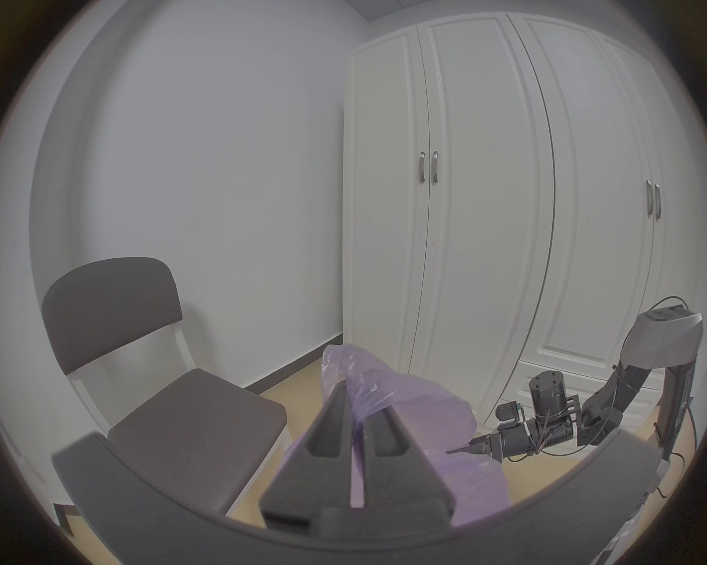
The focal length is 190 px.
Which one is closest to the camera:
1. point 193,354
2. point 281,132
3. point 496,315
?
point 496,315

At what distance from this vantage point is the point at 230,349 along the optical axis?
2.413 feet

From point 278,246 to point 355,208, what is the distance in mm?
392

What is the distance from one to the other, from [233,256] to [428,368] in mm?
933

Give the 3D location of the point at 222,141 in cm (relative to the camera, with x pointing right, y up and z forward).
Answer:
(-49.9, 54.6, 53.2)

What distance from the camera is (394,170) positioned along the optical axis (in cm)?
64.6

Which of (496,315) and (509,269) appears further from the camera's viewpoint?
(496,315)

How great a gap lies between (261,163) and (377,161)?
48.9 centimetres

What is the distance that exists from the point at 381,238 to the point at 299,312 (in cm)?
59.4

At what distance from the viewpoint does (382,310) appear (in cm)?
82.5

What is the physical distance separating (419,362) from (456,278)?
0.40 meters

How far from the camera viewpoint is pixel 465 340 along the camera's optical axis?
2.024ft

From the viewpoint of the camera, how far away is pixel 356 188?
76.9 centimetres

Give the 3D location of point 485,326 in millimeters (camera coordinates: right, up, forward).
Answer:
(453, -144, 563)

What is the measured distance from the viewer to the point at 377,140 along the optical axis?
650 millimetres

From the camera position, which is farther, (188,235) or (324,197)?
(324,197)

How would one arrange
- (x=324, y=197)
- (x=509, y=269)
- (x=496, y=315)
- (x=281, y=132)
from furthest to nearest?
(x=324, y=197), (x=281, y=132), (x=496, y=315), (x=509, y=269)

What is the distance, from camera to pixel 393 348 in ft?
2.73

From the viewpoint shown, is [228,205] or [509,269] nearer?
[509,269]

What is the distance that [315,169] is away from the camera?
35.82 inches

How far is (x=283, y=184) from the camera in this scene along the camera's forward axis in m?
0.80

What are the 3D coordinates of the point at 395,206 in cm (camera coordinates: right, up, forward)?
(16.1, 29.2, 68.3)

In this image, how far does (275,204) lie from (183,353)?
0.69 m
